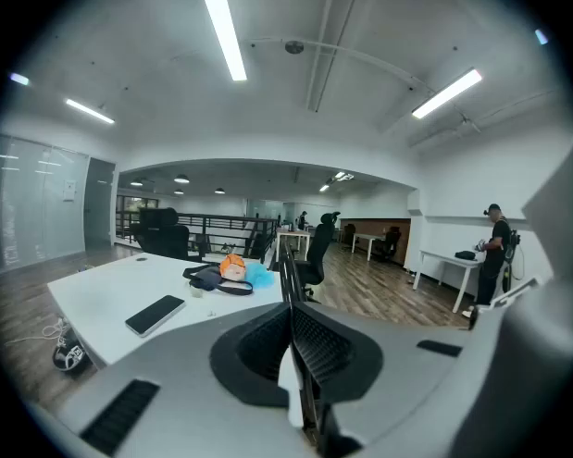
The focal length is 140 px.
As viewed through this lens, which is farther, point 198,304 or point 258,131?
point 258,131

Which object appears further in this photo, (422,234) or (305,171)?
(305,171)

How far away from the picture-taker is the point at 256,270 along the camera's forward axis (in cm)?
61.3

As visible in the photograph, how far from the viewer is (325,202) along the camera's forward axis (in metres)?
5.710

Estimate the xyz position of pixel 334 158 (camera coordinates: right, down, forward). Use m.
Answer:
(1.029, -1.532, 2.763)

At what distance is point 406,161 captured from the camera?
107.66 inches

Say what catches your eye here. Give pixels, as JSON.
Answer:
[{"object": "person", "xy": [495, 253]}]

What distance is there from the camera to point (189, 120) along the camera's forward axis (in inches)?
104.90

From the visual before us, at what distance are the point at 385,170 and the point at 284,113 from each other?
2690mm

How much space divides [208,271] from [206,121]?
12.700 ft

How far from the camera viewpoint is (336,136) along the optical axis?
8.999ft

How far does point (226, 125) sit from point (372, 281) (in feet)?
15.528

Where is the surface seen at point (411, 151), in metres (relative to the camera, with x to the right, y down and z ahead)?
(3.326, -2.133, 2.710)

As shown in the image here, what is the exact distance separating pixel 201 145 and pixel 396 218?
5.883 meters

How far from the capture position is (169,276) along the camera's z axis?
1.707ft

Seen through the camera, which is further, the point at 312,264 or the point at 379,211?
the point at 379,211

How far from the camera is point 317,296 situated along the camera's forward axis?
1.909 meters

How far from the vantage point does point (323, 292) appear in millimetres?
2042
